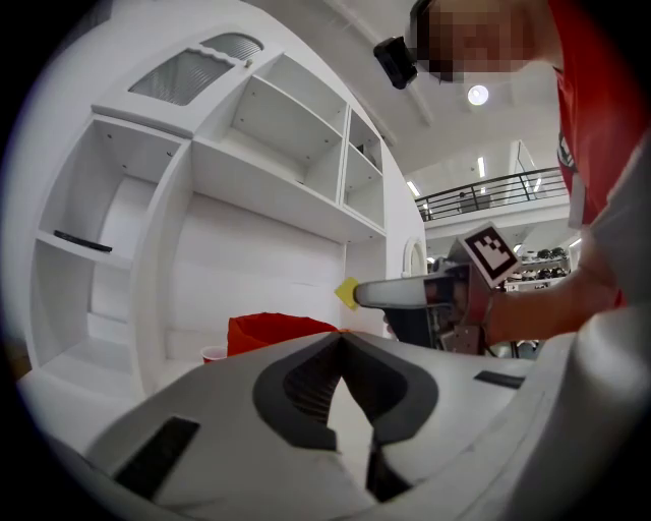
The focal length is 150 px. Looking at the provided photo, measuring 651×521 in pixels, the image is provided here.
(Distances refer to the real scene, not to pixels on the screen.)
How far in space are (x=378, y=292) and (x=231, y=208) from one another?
512mm

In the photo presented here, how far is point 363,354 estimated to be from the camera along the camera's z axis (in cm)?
7.8

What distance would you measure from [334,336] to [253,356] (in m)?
0.052

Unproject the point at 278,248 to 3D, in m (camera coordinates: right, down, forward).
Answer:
(-0.192, -0.040, 0.546)

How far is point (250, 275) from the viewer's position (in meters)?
0.472

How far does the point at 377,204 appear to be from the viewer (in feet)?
2.182

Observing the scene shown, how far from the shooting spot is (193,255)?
35.8 cm

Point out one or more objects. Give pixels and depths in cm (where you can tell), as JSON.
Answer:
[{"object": "yellow block", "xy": [346, 293]}, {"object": "red container", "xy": [271, 331], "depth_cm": 27.9}]

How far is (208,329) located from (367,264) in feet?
2.106

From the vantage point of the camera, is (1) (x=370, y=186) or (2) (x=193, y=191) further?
(1) (x=370, y=186)

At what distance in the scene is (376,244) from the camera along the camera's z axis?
656 mm

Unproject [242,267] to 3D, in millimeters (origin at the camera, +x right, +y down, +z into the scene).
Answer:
(-284, 25, 456)

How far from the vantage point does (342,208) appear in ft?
1.478

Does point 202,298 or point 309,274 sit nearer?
point 202,298

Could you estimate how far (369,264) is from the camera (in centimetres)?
66.3

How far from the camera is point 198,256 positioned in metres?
0.368

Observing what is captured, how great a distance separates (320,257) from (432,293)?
56.3cm

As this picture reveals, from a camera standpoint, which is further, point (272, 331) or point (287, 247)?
point (287, 247)
